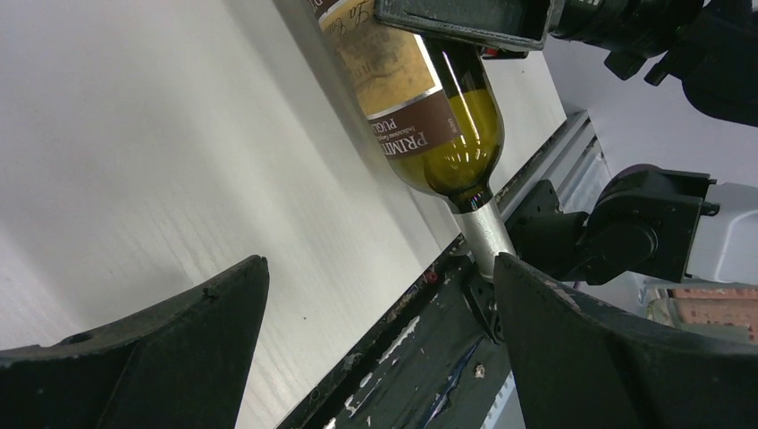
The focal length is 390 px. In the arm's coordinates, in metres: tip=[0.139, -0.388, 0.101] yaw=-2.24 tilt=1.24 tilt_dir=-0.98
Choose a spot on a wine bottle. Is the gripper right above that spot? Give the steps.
Wine bottle: pixel (427, 103)
Where the gripper would land: (273, 279)
Gap right in the picture: about 0.039 m
Gap up in the picture: about 0.087 m
Picture right, in the arm's axes = (cos(yaw), sin(yaw)) = (cos(-2.24), sin(-2.24)) = (-0.620, -0.784)
Picture up, in the arm's axes = (-sin(yaw), cos(yaw)) = (0.784, -0.620)
Move = gap right * picture right + gap up * picture up = 0.039 * (-0.620, -0.784) + 0.087 * (0.784, -0.620) = (0.044, -0.085) m
New position = tip + move = (0.139, -0.388) + (0.044, -0.085) = (0.183, -0.473) m
Distance to move = sqrt(0.044^2 + (-0.085)^2) = 0.096 m
Lined up (within 0.02 m)? 0.096 >= 0.02, so no
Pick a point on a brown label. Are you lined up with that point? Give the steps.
Brown label: pixel (383, 53)
Where the gripper would land: (273, 279)
Gap right in the picture: about 0.014 m
Gap up in the picture: about 0.108 m
Picture right, in the arm's axes = (cos(yaw), sin(yaw)) = (cos(-2.24), sin(-2.24)) = (-0.620, -0.784)
Picture up, in the arm's axes = (-sin(yaw), cos(yaw)) = (0.784, -0.620)
Move = gap right * picture right + gap up * picture up = 0.014 * (-0.620, -0.784) + 0.108 * (0.784, -0.620) = (0.076, -0.078) m
New position = tip + move = (0.139, -0.388) + (0.076, -0.078) = (0.215, -0.466) m
Distance to move = sqrt(0.076^2 + (-0.078)^2) = 0.109 m
Lined up (within 0.02 m)? 0.109 >= 0.02, so no
